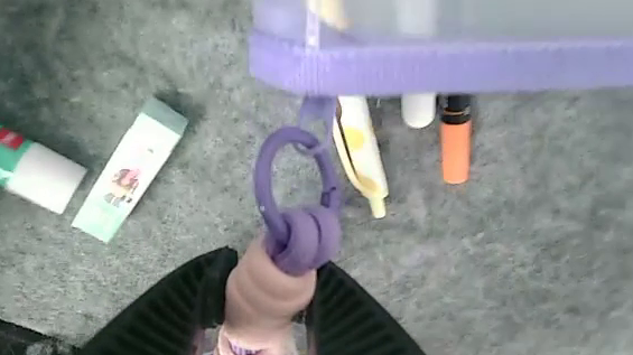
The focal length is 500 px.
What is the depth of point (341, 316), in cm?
10.5
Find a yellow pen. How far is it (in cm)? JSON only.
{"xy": [357, 150], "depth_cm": 18.9}
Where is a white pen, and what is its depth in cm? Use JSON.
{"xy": [417, 112], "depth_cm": 18.3}
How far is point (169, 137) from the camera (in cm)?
18.0
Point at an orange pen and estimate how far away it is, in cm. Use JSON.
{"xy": [456, 140], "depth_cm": 18.6}
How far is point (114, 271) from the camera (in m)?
0.230
